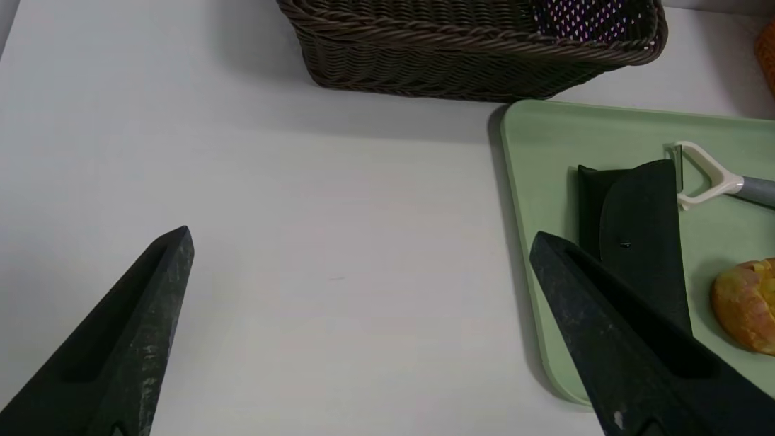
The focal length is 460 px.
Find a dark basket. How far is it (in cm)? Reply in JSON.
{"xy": [484, 50], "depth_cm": 31.6}
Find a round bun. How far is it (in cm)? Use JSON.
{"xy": [745, 285], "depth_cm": 34.1}
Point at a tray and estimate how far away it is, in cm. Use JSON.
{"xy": [560, 135], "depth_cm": 41.3}
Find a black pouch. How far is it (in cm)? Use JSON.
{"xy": [628, 232], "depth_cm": 34.2}
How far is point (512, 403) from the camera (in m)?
0.319
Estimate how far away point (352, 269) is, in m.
0.341
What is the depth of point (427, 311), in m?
0.336
